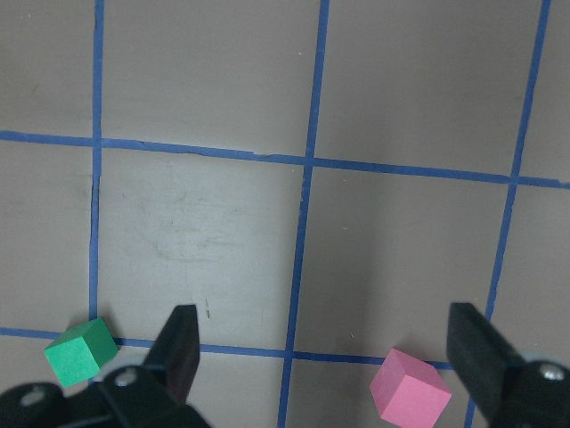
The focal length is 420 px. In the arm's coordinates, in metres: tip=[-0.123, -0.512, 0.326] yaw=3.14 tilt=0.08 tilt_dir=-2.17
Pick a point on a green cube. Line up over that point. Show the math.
Green cube: pixel (76, 356)
Going straight down, the gripper lands at: (296, 206)
Error right in the image ≈ -0.243 m
Error up in the image ≈ -0.152 m
Image right, in the arm's axes = (cos(yaw), sin(yaw)) = (cos(3.14), sin(3.14)) = (-1.000, 0.002)
Image up, in the arm's axes = (-sin(yaw), cos(yaw)) = (-0.002, -1.000)
Move = error right × image right + error up × image up = -0.243 × (-1.000, 0.002) + (-0.152) × (-0.002, -1.000) = (0.243, 0.152) m
Target = tip + move = (-0.123, -0.512) + (0.243, 0.152) = (0.120, -0.360) m
Length of the move = √(0.243² + 0.152²) = 0.287 m
Lined up to begin with (within 0.02 m)? 0.287 ≥ 0.02, so no
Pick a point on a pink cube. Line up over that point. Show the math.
Pink cube: pixel (411, 392)
Going straight down, the gripper lands at: (296, 206)
Error right in the image ≈ 0.122 m
Error up in the image ≈ -0.205 m
Image right, in the arm's axes = (cos(yaw), sin(yaw)) = (cos(3.14), sin(3.14)) = (-1.000, 0.002)
Image up, in the arm's axes = (-sin(yaw), cos(yaw)) = (-0.002, -1.000)
Move = error right × image right + error up × image up = 0.122 × (-1.000, 0.002) + (-0.205) × (-0.002, -1.000) = (-0.122, 0.205) m
Target = tip + move = (-0.123, -0.512) + (-0.122, 0.205) = (-0.245, -0.307) m
Length of the move = √((-0.122)² + 0.205²) = 0.239 m
Lined up to begin with (within 0.02 m)? 0.239 ≥ 0.02, so no
